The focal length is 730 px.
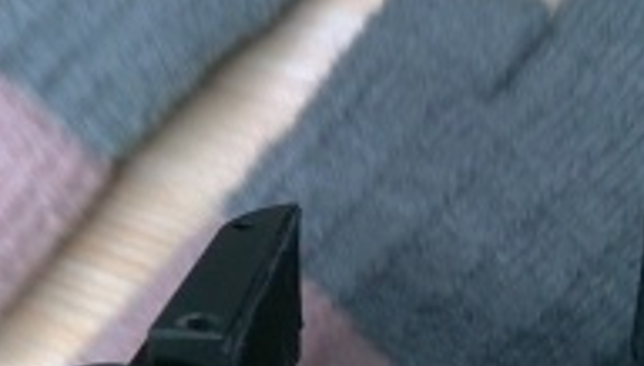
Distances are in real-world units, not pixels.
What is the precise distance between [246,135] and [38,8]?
4.7 centimetres

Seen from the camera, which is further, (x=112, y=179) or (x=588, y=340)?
(x=112, y=179)

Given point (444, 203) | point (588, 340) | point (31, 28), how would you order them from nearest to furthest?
point (588, 340) < point (444, 203) < point (31, 28)

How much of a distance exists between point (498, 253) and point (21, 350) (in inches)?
3.51

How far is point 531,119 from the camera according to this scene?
12.7 cm

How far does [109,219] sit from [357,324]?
2.29 inches

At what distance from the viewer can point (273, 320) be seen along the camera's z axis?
83mm

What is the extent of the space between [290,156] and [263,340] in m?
0.061

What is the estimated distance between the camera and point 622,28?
129 mm

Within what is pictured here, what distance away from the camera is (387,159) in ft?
0.423

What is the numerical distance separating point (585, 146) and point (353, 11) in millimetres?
52

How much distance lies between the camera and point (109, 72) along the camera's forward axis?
13.8 centimetres

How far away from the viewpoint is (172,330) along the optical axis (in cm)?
6.9

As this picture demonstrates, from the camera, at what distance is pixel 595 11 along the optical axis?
13.2 centimetres

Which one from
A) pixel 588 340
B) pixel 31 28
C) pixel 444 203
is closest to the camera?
pixel 588 340

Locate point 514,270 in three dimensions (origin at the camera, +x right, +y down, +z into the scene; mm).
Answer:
(32, 15, 119)

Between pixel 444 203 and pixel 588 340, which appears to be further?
pixel 444 203

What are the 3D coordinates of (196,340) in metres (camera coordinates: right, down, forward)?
(-0.011, 0.014, 0.067)

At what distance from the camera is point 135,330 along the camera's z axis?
0.128 metres

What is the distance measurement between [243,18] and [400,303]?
0.197ft

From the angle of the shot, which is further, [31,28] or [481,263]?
[31,28]

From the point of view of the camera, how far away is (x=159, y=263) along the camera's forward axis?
139 millimetres

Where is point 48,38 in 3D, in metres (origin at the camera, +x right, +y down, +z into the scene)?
(-0.051, -0.027, 0.143)
